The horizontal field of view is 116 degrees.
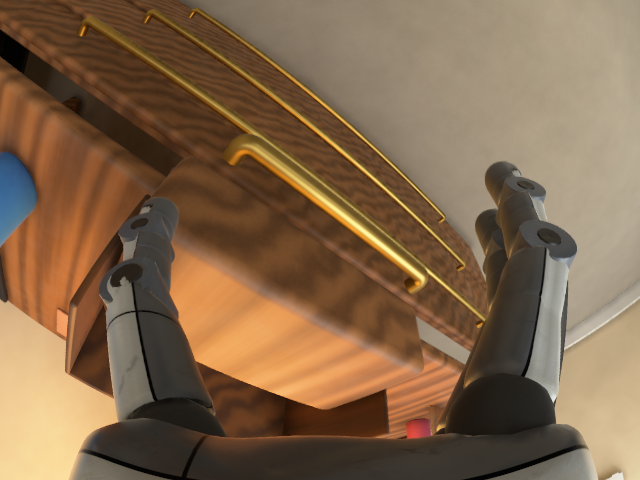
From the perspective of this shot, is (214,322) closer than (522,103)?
Yes

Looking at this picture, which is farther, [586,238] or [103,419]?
[586,238]

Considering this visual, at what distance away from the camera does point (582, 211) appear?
1173 millimetres

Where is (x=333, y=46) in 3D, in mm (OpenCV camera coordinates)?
(42, -598, 849)

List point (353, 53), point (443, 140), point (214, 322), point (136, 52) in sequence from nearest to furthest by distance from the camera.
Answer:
point (214, 322)
point (136, 52)
point (353, 53)
point (443, 140)

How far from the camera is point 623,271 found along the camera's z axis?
1.43 meters

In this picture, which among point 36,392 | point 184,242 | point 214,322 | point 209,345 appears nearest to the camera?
point 184,242

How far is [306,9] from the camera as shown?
77.3cm

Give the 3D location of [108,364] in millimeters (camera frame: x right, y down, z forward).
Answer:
(-229, 135, 270)

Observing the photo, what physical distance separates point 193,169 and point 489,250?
0.599 ft

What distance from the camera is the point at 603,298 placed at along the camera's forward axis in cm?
161.1

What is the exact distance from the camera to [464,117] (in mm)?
968

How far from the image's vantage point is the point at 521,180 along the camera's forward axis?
95 mm

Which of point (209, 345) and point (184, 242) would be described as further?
point (209, 345)

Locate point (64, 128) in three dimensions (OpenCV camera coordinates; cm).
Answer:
(-27.7, -12.1, 24.8)

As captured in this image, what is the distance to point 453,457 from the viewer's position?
0.096 ft

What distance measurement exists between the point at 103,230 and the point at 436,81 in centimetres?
100.4

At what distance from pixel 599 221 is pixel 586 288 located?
1.979 ft

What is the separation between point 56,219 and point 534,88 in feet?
4.45

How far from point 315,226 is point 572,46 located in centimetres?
117.5

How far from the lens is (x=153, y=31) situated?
0.47 meters

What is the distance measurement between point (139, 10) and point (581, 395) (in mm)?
3006

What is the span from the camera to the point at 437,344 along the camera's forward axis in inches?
74.34
